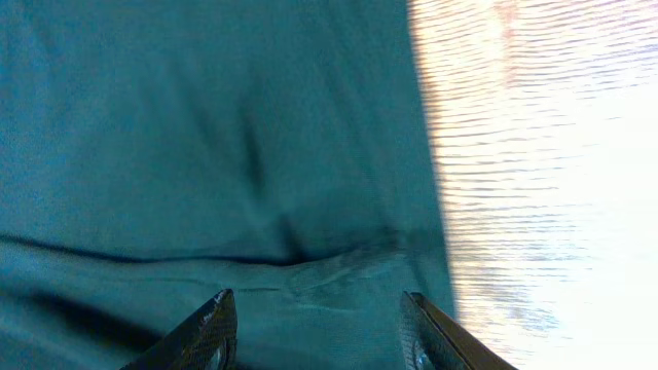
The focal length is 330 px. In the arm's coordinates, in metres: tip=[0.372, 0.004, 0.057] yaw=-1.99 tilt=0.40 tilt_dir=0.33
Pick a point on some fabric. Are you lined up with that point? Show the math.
Fabric: at (216, 152)
Where the gripper would land: (365, 237)
Error right in the picture ≈ -0.082 m
Error up in the picture ≈ 0.039 m
Picture right, in the arm's axes = (cos(yaw), sin(yaw)) = (cos(-1.99), sin(-1.99)) = (-0.407, -0.913)
Picture up, in the arm's axes = (-sin(yaw), cos(yaw)) = (0.913, -0.407)
Move = error right × picture right + error up × picture up = -0.082 × (-0.407, -0.913) + 0.039 × (0.913, -0.407) = (0.069, 0.059) m
New position = tip + move = (0.372, 0.004) + (0.069, 0.059) = (0.441, 0.063) m
Length of the move = √(0.069² + 0.059²) = 0.091 m
Lined up (within 0.02 m)? 0.091 ≥ 0.02, so no
